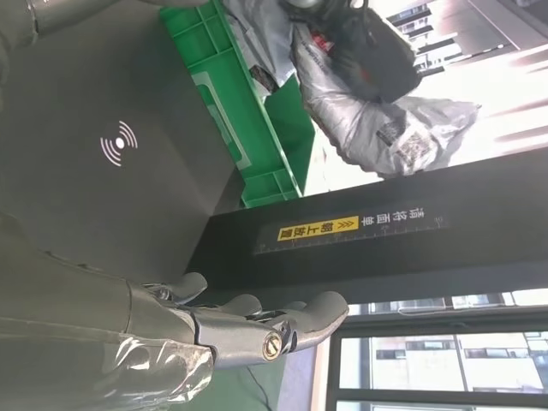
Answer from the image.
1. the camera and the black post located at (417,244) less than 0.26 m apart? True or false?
False
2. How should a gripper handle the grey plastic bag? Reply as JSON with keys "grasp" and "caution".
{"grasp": "pinch a gathered fold and lift slowly", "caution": "the thin plastic may slip or tear"}
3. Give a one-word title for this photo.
Robotics
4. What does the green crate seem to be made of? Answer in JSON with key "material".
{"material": "plastic"}
